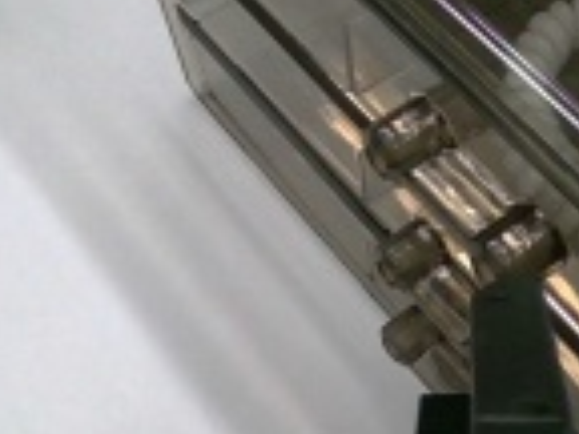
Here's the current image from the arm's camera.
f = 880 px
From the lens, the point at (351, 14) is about 13.0 cm away.
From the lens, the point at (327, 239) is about 22.3 cm away.
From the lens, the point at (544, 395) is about 7.5 cm away.
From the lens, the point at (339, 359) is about 21.1 cm away.
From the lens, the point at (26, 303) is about 23.2 cm away.
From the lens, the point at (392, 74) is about 12.3 cm away.
